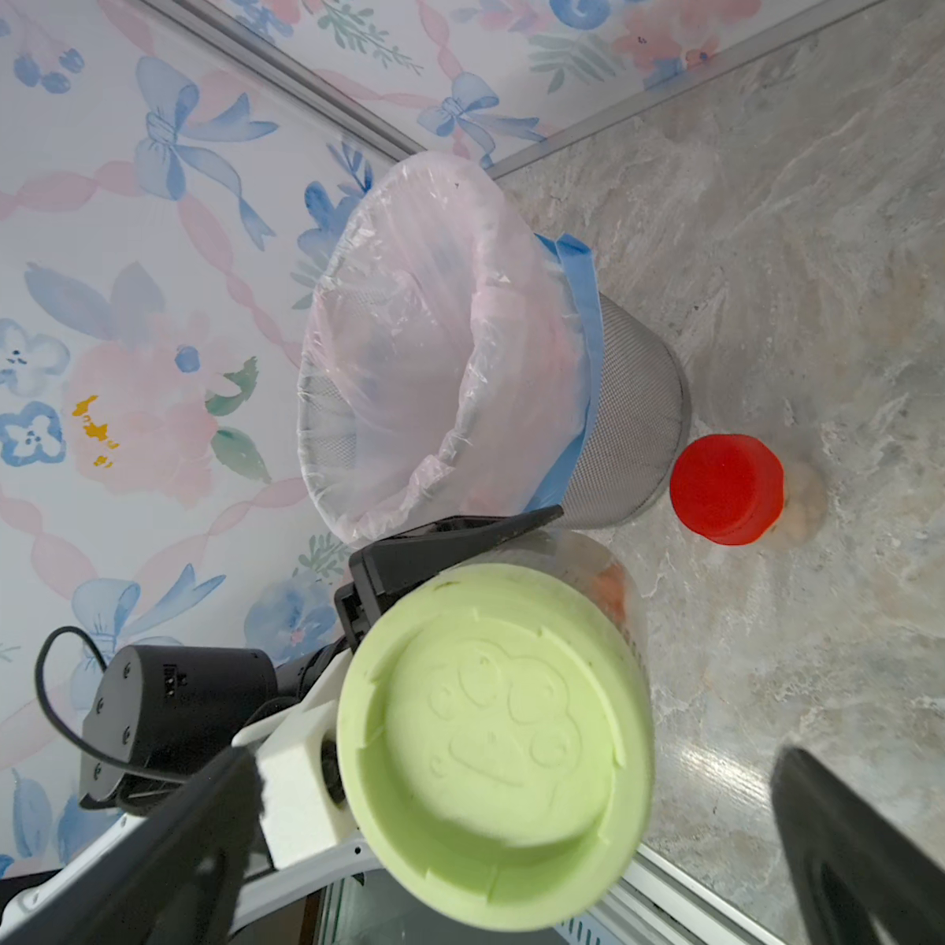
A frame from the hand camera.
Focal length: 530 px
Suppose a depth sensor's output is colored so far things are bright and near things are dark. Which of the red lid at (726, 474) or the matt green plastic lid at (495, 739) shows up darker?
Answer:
The matt green plastic lid.
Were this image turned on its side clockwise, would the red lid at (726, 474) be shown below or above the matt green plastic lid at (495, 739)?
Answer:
Below.
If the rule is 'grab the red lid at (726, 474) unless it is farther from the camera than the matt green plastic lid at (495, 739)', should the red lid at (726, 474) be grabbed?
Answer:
No.
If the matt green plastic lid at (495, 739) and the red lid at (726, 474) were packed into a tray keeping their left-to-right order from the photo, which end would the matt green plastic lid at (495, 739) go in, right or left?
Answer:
Left.
